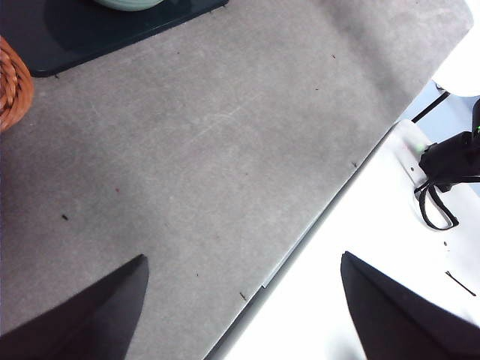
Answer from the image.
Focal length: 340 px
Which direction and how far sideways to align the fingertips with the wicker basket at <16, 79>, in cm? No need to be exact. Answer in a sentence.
The TCP must translate sideways to align with the wicker basket at <16, 79>, by 14 cm to the left.
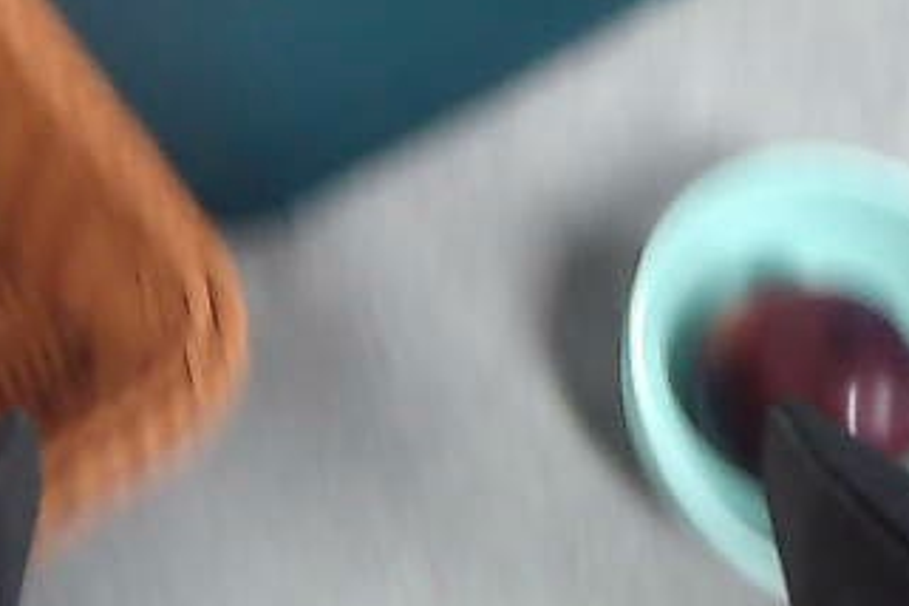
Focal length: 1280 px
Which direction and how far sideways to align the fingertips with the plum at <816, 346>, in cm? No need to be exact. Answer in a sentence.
The TCP must translate sideways to align with the plum at <816, 346>, by 10 cm to the right.
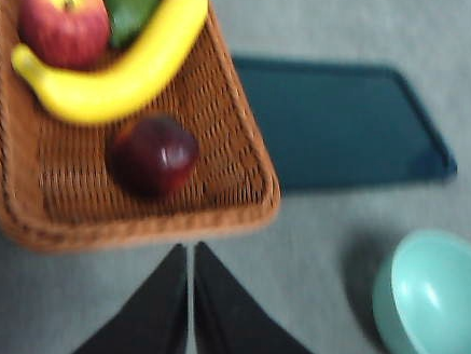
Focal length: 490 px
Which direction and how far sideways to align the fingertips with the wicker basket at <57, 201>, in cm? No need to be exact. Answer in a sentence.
The TCP must translate sideways to align with the wicker basket at <57, 201>, by 10 cm to the left.
